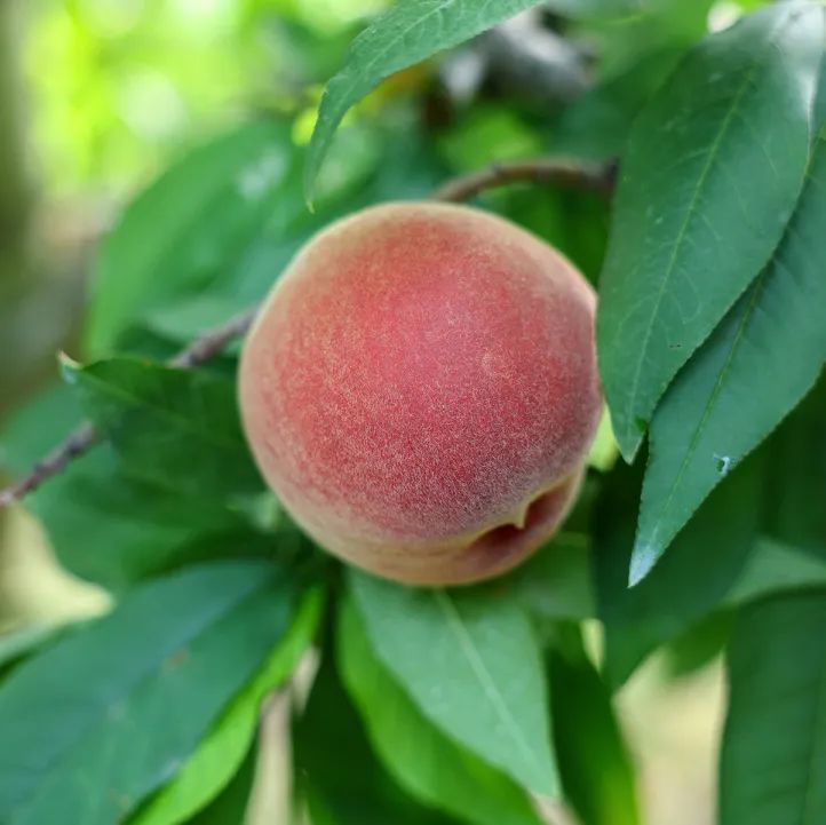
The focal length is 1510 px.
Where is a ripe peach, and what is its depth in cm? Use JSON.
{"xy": [426, 391], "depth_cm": 25.6}
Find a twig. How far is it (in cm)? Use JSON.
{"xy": [531, 174], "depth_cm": 31.2}
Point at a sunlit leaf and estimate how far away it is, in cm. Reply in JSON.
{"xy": [466, 669], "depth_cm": 29.0}
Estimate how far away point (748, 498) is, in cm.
31.0
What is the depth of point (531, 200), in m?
0.368
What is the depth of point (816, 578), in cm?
30.5
